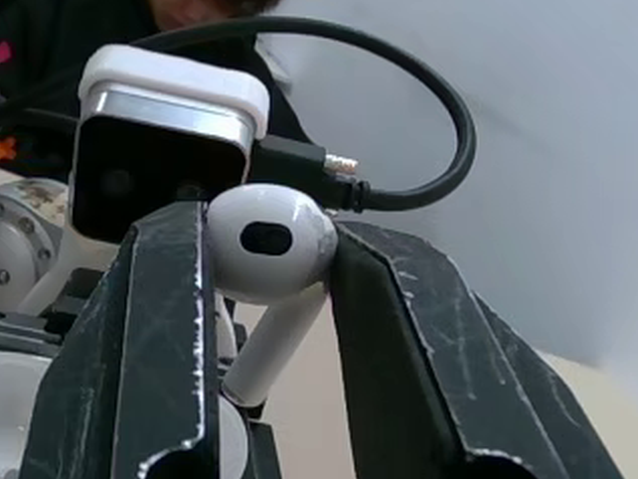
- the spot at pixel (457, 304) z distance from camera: 7.5 centimetres
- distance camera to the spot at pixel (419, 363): 6.9 centimetres
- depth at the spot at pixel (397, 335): 7.2 centimetres
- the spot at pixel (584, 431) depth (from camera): 6.6 centimetres
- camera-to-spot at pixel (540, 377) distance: 6.9 centimetres
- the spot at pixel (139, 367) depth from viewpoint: 6.4 centimetres
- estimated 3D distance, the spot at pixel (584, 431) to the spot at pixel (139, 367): 3.5 centimetres
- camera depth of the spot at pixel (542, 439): 6.5 centimetres
